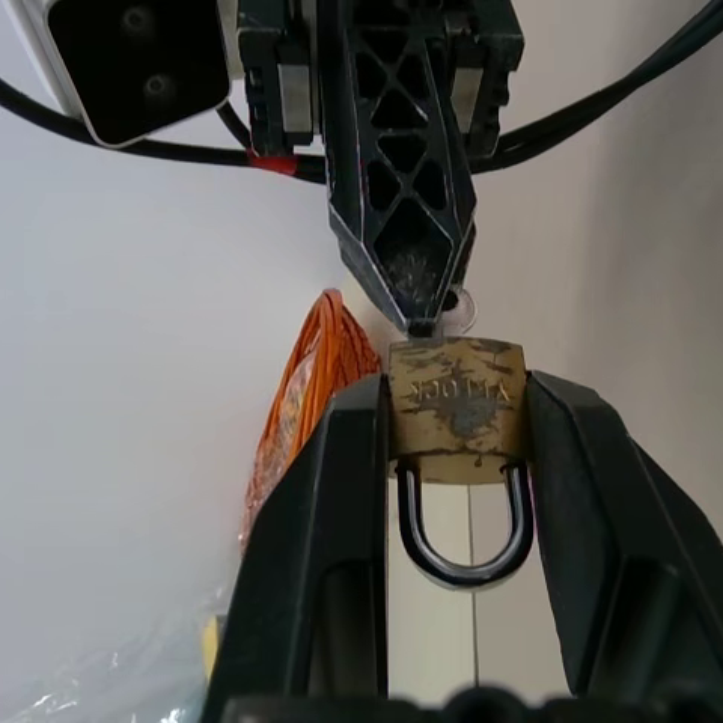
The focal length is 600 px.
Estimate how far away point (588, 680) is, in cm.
6.9
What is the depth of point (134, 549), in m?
0.586
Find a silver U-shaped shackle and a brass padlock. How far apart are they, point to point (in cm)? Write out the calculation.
Silver U-shaped shackle: pixel (455, 576), depth ≈ 8.8 cm
Brass padlock: pixel (455, 387), depth ≈ 9.5 cm
Gap across the image ≈ 2.8 cm
Depth gap = 9.5 - 8.8 = 0.7 cm
Distance = sqrt(gap across the image^2 + depth gap^2) = sqrt(2.8^2 + 0.7^2) = 2.9 cm
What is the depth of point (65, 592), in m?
0.551
